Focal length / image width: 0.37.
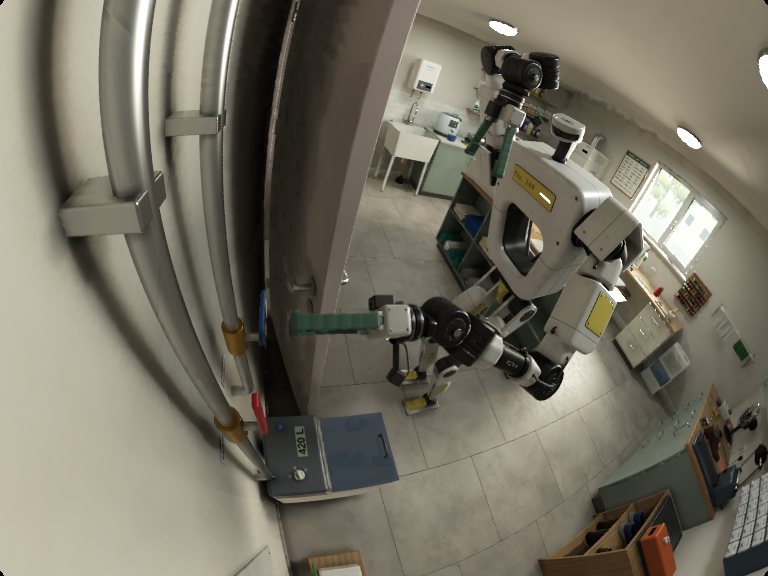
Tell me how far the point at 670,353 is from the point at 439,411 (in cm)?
299.1

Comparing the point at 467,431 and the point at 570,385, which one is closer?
the point at 467,431

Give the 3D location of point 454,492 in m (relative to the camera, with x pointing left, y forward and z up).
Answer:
(-0.397, 1.301, -1.153)

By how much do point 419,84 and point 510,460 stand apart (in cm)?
392.5

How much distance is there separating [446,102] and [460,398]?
3.71 meters

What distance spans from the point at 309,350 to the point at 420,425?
1.03m

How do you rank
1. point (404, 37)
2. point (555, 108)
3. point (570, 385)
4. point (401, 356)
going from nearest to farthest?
point (404, 37) < point (401, 356) < point (570, 385) < point (555, 108)

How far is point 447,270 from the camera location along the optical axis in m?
2.75

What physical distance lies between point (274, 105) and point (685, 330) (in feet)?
15.63

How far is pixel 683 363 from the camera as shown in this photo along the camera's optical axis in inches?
74.28

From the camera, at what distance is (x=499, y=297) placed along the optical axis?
3.761ft

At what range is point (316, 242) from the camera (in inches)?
25.77

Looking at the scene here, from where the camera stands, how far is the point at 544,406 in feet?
6.13

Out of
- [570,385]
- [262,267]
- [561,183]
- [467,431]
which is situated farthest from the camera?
[570,385]

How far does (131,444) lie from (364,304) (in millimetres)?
2038

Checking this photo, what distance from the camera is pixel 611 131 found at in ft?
9.43

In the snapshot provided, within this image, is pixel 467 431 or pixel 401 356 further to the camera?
pixel 401 356

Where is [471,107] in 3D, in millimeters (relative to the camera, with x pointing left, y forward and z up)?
(-1275, 3483, 2630)

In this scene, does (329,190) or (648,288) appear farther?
(648,288)

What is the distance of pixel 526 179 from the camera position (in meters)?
0.78

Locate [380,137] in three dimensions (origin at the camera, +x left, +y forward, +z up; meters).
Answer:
(0.048, 3.605, 2.082)

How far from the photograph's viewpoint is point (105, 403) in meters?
0.10

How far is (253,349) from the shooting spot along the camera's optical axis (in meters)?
1.01
